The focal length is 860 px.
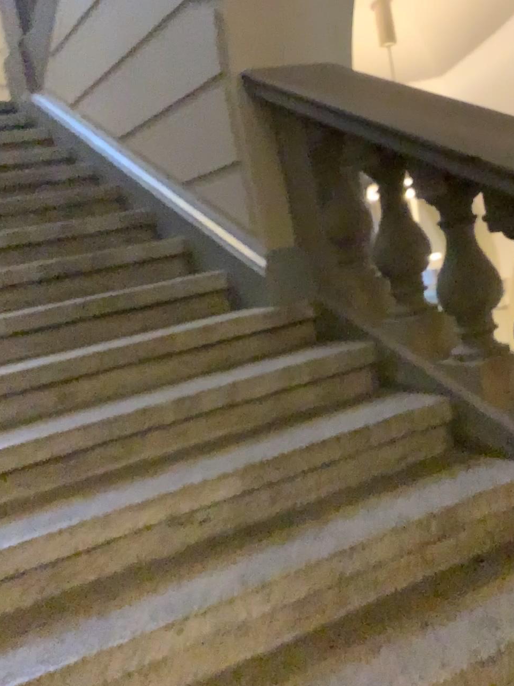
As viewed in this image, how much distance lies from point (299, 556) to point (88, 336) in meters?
1.29

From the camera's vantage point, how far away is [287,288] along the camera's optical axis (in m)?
2.94

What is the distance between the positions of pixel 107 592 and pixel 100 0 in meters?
2.77

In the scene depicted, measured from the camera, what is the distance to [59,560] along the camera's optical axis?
6.22ft

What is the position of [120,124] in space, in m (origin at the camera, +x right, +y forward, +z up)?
(-0.61, 3.85, 0.98)

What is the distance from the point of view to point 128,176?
3.77 m

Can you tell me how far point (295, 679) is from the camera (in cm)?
164

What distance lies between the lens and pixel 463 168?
6.71 feet

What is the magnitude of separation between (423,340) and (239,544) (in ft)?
2.81

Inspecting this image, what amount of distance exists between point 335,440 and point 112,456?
0.58 m

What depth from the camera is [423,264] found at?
8.25 ft

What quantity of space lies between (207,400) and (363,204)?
30.9 inches

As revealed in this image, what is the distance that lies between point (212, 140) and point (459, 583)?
1.89 meters

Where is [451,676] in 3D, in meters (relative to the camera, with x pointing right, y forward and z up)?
(0.35, 1.55, -0.60)

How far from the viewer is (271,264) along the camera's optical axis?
2.96 m

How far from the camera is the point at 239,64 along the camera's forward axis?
288 centimetres

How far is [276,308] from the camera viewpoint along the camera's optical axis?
9.60 feet

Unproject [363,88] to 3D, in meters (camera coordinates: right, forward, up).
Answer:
(0.33, 2.59, 0.78)
